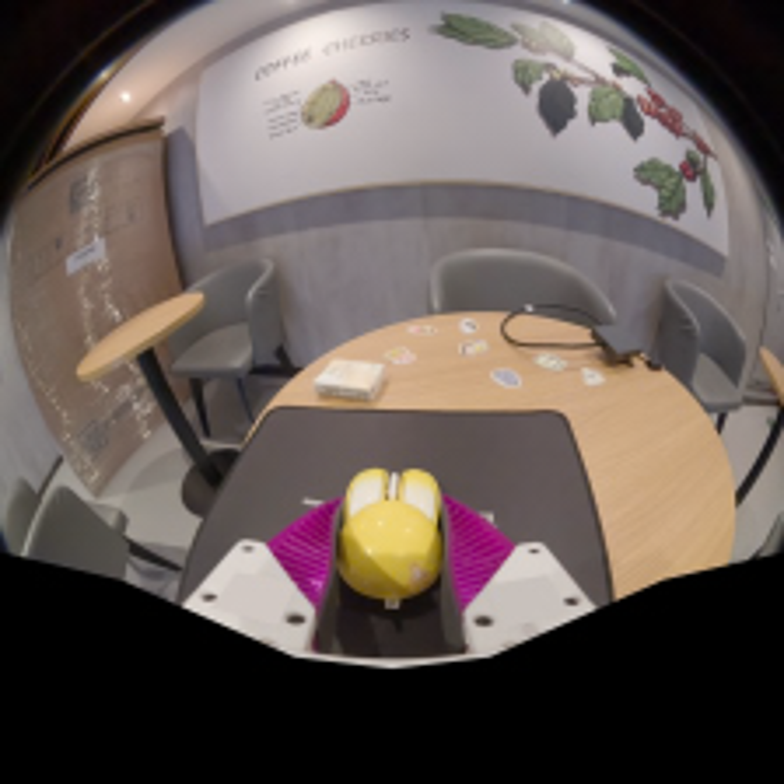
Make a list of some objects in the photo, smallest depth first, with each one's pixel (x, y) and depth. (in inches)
black desk mat: [526, 470], 8.7 in
black cable with adapter: [617, 348], 12.3 in
small sticker: [589, 376], 12.6 in
white small box: [341, 379], 12.8 in
small sticker: [505, 376], 13.2 in
small sticker: [551, 362], 13.8 in
small sticker: [474, 348], 15.4 in
small sticker: [400, 355], 15.4 in
gray chair: [470, 278], 40.3 in
gray chair: [236, 334], 58.1 in

